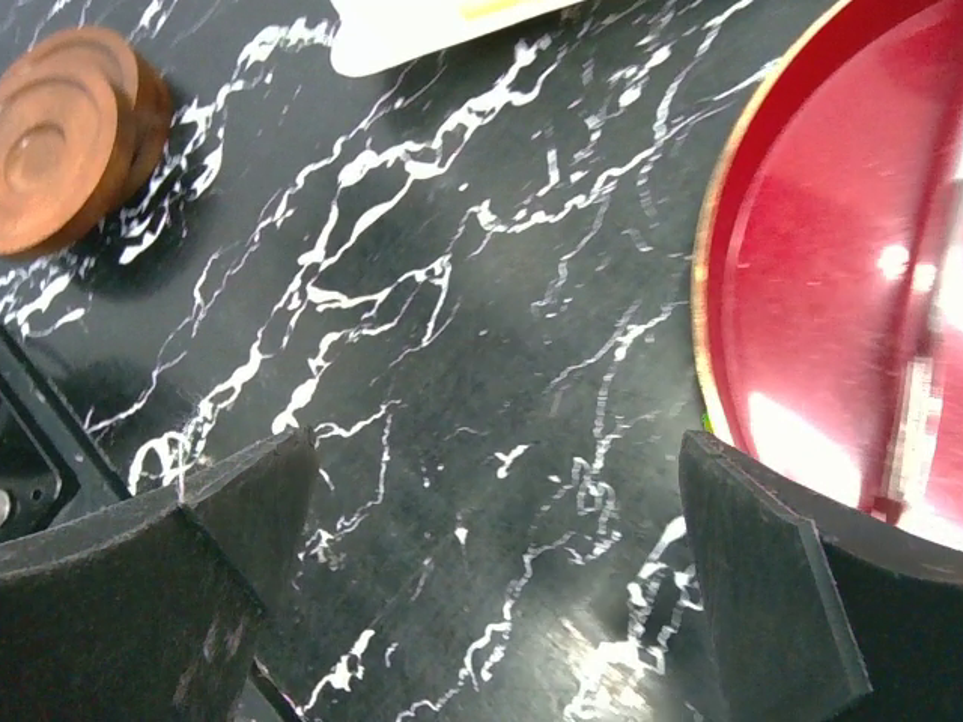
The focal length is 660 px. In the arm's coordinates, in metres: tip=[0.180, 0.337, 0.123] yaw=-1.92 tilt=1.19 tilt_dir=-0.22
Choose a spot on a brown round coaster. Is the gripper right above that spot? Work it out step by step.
Brown round coaster: pixel (39, 161)
Where the gripper would land: (586, 491)
Error right in the image: about -0.267 m
Error up in the image: about 0.170 m
Image right, in the arm's axes = (cos(yaw), sin(yaw)) = (cos(-1.92), sin(-1.92)) = (-0.342, -0.940)
Image up, in the arm's axes = (-sin(yaw), cos(yaw)) = (0.940, -0.342)
Move = error right * image right + error up * image up = -0.267 * (-0.342, -0.940) + 0.170 * (0.940, -0.342) = (0.251, 0.193) m
Target = tip + move = (0.180, 0.337) + (0.251, 0.193) = (0.431, 0.530) m
Length of the move = sqrt(0.251^2 + 0.193^2) = 0.317 m
Lined up (within 0.02 m)? 0.317 >= 0.02, so no
